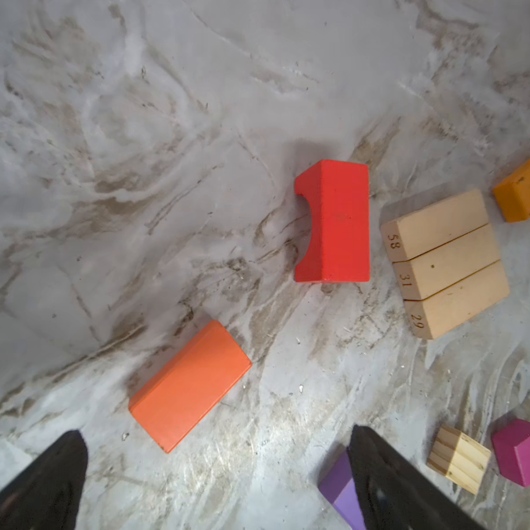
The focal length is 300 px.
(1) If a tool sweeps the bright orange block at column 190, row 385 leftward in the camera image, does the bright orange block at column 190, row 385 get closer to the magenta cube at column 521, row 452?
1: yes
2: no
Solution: 2
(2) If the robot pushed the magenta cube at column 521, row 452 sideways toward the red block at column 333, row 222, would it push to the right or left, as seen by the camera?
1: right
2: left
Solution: 2
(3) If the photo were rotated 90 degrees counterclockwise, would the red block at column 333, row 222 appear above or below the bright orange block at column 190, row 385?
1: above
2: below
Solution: 1
